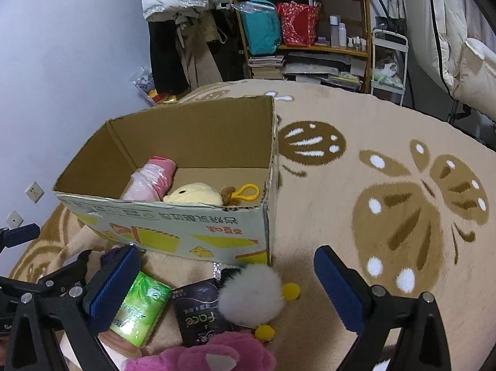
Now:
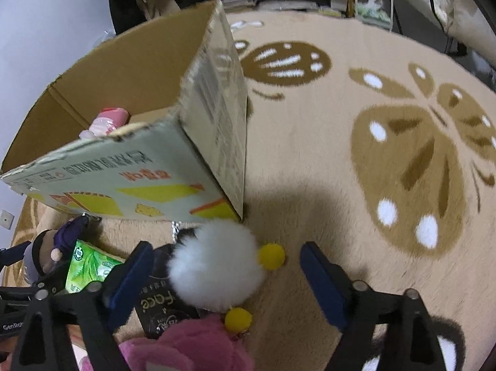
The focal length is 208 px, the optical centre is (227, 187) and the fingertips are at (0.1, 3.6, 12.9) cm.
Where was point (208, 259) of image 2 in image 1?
[250, 290]
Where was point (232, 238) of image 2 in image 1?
[266, 278]
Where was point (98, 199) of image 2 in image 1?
[164, 237]
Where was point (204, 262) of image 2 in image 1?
[247, 292]
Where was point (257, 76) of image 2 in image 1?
[287, 153]
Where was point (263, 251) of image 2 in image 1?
[285, 288]
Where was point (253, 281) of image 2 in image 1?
[276, 308]
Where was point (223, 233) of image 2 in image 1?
[261, 273]
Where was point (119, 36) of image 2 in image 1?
[185, 102]
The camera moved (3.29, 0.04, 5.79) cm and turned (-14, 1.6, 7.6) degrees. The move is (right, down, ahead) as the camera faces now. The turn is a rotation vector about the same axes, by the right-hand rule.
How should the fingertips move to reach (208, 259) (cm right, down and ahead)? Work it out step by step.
Match in image 1: (250, 290)
Lens distortion: too large to triangulate
Depth ≈ 11.0 cm
Right of the camera ≈ -1.1 cm
Down from the camera ≈ 4.0 cm
Offset = (right, down, depth) - fingertips = (-1.1, 4.0, 11.0) - (0.1, 3.6, 12.9) = (-1.2, 0.4, -1.9) cm
Between the fingers? yes
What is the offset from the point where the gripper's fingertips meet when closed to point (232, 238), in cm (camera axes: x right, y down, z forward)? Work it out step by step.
Match in image 1: (266, 278)
Lens distortion: too large to triangulate
Depth ≈ 11.4 cm
Right of the camera = (x - centre x) * depth / focal length = (232 - 227) * 11.4 / 208 = 0.3 cm
Down from the camera = (y - centre y) * depth / focal length = (238 - 187) * 11.4 / 208 = 2.8 cm
Offset = (right, down, depth) - fingertips = (0.3, 2.8, 11.4) - (0.1, 3.6, 12.9) = (0.2, -0.8, -1.5) cm
Between the fingers? maybe
